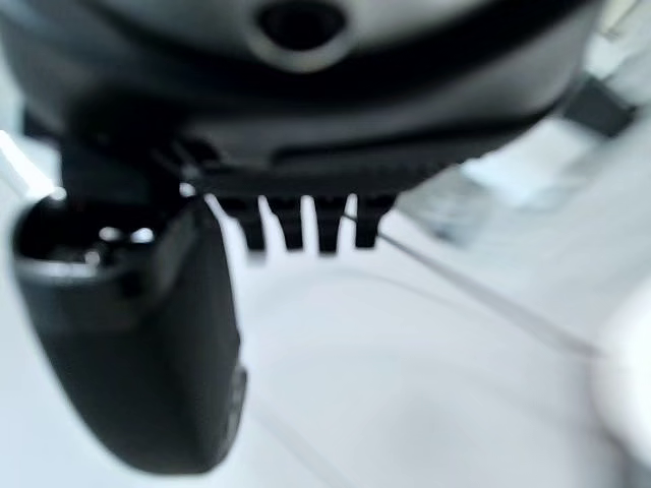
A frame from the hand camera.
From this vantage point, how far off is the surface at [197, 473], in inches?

3.5in or so.

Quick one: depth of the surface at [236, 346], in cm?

Roughly 9.1cm from the viewpoint.

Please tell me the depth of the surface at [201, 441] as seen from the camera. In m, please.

0.081m.

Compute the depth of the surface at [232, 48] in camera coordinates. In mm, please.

Its depth is about 44mm.

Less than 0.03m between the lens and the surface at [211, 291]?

No.

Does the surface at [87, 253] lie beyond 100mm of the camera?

No.

